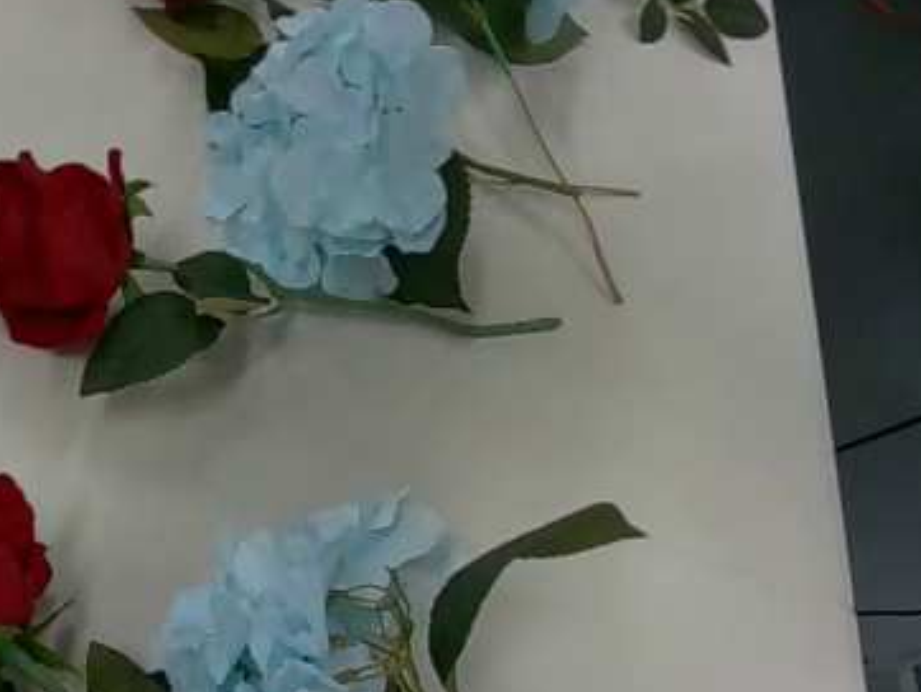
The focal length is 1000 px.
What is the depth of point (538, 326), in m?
0.56
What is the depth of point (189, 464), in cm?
44.8
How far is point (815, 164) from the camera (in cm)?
211.7
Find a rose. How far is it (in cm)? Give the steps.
Pixel: (54, 260)
Edges: (50, 171), (50, 347)
Apparent size = 347 - 171 = 176 px
True size ~ 7.6 cm
Distance = focal length * true size / apparent size = 1000 * 7.6 / 176 = 43.2 cm
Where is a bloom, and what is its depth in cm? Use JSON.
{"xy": [347, 136], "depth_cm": 46.6}
